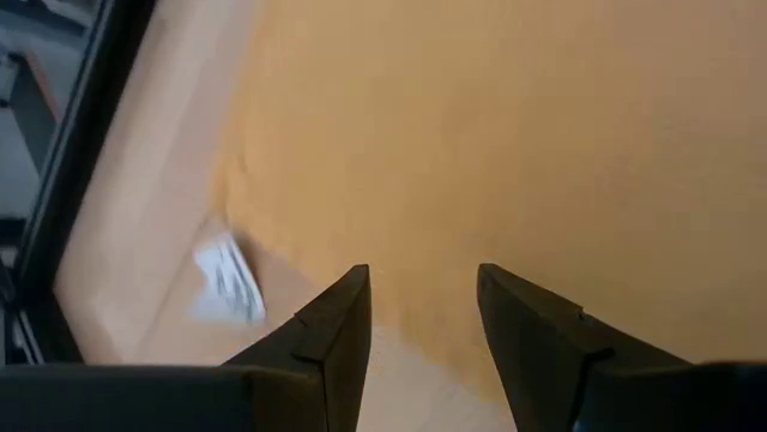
[INFO] forward distance from the gripper tips along the gripper's pointing direction to the small white tag at (228, 282): 62 mm
[INFO] the small white tag at (228, 282) offset from gripper (L/R): 84 mm left
